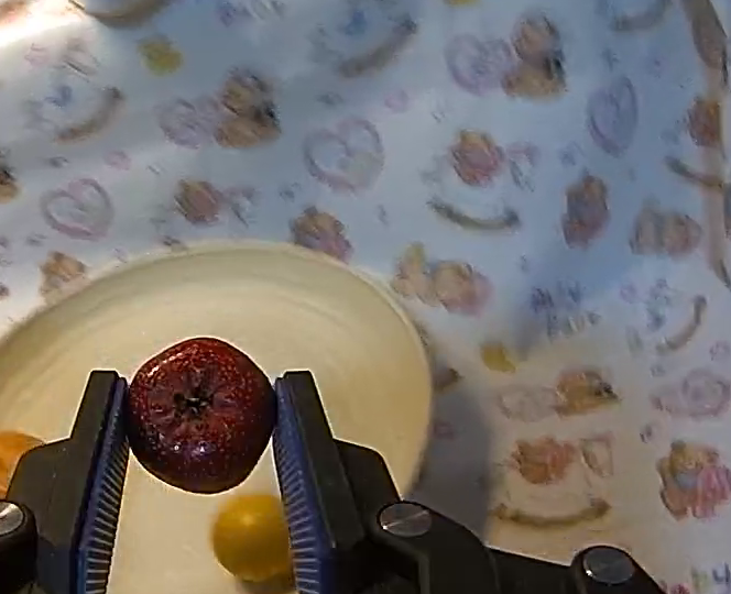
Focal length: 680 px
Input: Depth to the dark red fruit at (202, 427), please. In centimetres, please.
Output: 11.5cm
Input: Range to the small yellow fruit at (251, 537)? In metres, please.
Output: 0.192m
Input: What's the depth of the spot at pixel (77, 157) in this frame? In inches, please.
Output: 11.5in
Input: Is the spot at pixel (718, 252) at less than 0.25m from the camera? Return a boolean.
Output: False
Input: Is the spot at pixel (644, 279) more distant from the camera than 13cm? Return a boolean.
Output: True
